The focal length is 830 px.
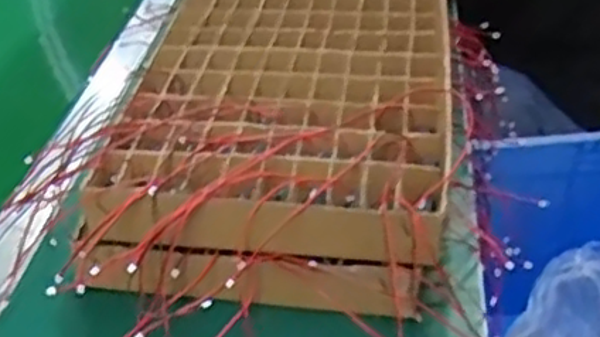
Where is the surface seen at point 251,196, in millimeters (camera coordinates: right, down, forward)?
(-33, 19, 557)

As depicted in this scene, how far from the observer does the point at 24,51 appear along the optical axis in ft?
5.68

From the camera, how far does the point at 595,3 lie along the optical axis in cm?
115.3

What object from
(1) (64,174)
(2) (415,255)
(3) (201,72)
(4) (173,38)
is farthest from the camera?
(4) (173,38)

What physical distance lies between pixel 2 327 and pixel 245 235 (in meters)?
0.18

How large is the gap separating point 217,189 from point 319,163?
0.07 metres

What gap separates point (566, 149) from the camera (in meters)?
1.09

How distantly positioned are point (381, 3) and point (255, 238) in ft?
1.11

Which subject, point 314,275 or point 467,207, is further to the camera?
point 467,207

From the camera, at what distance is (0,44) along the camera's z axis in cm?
165.7

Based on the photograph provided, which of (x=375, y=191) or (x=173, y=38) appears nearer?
(x=375, y=191)

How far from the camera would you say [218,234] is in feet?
1.85

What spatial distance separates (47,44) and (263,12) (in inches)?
46.41

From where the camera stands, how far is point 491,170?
3.606 feet

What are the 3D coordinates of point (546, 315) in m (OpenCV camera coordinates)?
(0.324, 0.193, 1.097)

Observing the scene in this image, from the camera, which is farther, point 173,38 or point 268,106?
point 173,38

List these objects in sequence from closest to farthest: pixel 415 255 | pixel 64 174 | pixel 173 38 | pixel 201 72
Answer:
pixel 415 255 → pixel 64 174 → pixel 201 72 → pixel 173 38

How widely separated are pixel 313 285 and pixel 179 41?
302 mm

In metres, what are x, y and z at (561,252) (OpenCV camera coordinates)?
(0.344, 0.112, 1.107)

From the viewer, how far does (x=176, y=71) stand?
27.90 inches

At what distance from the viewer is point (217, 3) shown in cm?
82.6

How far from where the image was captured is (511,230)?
3.645 feet

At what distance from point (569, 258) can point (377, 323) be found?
24.68 inches
